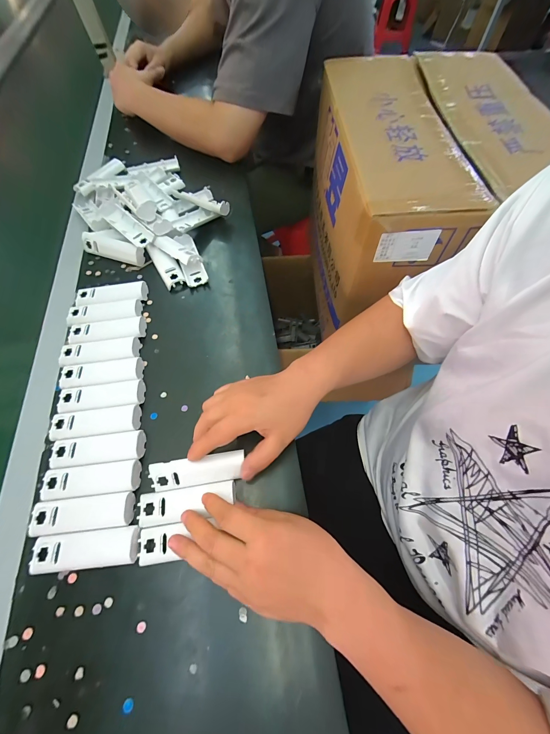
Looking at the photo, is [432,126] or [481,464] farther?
[432,126]

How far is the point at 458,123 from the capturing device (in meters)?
0.481

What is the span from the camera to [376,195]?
391 millimetres

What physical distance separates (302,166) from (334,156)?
1.094 ft

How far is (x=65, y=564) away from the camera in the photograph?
11.39 inches

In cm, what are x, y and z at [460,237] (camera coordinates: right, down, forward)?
(25.1, -17.5, 39.2)

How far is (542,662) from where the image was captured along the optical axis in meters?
0.225

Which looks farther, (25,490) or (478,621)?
(25,490)

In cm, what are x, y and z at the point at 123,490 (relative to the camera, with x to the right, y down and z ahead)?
(-16.6, 13.4, 31.6)

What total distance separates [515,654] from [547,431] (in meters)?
0.195

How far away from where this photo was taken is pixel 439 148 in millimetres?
448

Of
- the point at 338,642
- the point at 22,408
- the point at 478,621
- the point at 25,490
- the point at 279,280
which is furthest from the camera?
the point at 279,280

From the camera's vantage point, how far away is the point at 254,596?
0.244 m

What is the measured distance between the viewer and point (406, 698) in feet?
0.733

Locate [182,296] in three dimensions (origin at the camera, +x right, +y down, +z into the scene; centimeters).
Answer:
(-14.7, -11.2, 45.9)

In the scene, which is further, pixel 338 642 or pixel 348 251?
pixel 348 251

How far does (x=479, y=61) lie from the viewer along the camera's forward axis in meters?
0.544

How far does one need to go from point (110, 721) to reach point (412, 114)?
854 millimetres

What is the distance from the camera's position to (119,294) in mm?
439

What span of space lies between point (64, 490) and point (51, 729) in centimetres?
19.1

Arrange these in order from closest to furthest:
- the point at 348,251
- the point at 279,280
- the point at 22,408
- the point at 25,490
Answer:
the point at 25,490, the point at 22,408, the point at 348,251, the point at 279,280

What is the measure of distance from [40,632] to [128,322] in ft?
1.136

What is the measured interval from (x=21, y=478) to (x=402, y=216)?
56.3 centimetres
